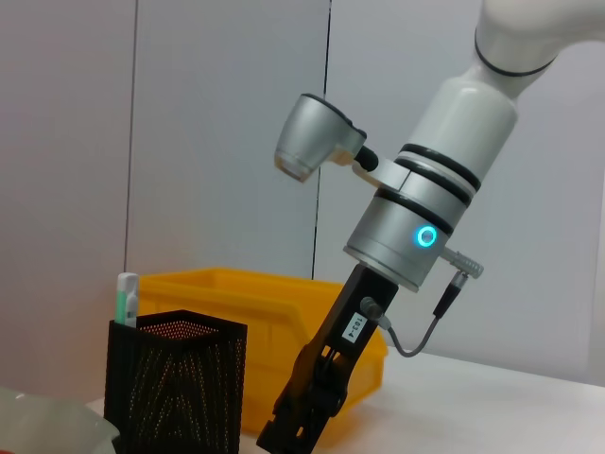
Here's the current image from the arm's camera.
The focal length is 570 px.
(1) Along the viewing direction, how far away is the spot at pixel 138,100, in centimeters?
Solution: About 58 centimeters.
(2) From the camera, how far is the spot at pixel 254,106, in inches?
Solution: Estimated at 29 inches.
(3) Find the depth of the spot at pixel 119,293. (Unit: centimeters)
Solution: I'd say 41 centimeters.
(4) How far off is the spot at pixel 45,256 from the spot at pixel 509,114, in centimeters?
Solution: roughly 39 centimeters
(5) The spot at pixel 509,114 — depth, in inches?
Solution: Depth: 15 inches.
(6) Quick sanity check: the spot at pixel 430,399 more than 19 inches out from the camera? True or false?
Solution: true
